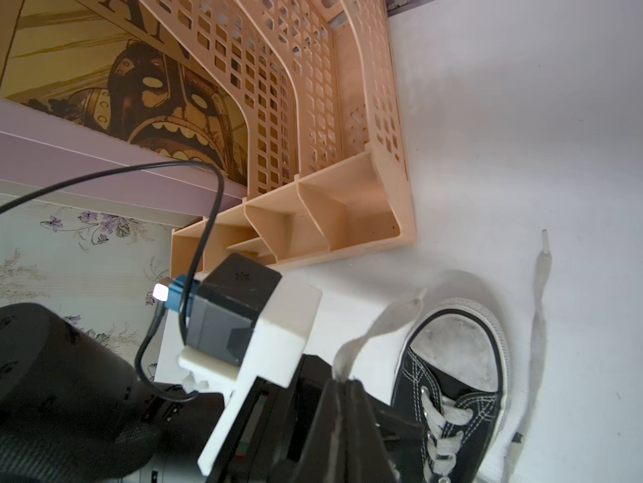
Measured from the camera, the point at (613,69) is 20.5 cm away.
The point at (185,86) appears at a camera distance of 31.2 cm.
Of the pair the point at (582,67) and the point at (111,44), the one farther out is the point at (111,44).
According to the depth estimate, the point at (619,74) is 20.2 cm from the camera.
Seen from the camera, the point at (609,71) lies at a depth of 20.6 cm.
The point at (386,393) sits 27.8 cm from the camera.
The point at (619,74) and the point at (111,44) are 44.3 cm apart.
